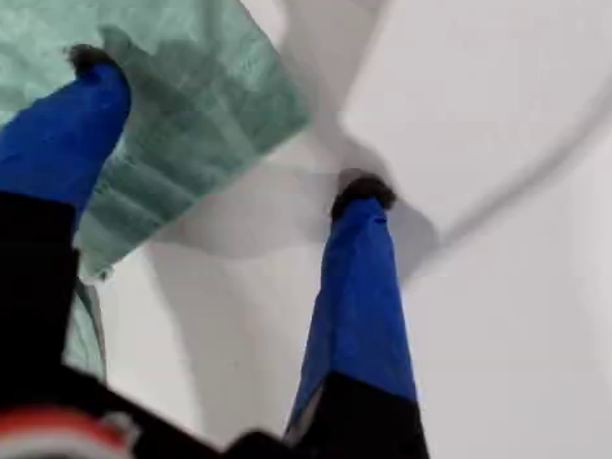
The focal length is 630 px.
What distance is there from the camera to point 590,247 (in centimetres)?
18.8

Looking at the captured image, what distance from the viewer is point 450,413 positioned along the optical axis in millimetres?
222

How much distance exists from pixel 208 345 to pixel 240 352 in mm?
12

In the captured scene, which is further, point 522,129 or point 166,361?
point 166,361

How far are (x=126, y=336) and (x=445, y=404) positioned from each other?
0.122 meters

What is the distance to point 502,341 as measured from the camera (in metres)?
0.208

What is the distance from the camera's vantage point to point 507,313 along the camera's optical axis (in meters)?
0.203

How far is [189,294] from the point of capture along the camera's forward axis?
0.760 feet

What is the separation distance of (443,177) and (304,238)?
0.050 meters

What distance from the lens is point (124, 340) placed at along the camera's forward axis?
24.6 cm

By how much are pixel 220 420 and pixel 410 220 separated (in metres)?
0.114

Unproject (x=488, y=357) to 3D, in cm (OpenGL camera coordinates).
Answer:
(6.1, -4.3, -21.0)

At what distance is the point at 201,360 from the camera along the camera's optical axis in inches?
9.42

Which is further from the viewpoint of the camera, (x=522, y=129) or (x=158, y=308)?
(x=158, y=308)

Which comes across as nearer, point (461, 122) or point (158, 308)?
point (461, 122)

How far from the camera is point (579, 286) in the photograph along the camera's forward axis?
7.64 inches

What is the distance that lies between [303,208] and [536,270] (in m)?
0.076

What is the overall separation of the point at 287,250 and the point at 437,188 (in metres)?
0.055

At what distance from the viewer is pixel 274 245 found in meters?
0.213

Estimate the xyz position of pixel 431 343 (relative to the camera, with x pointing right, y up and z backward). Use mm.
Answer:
(43, -39, -213)

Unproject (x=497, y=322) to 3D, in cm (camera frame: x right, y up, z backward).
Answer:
(6.3, -3.1, -20.5)
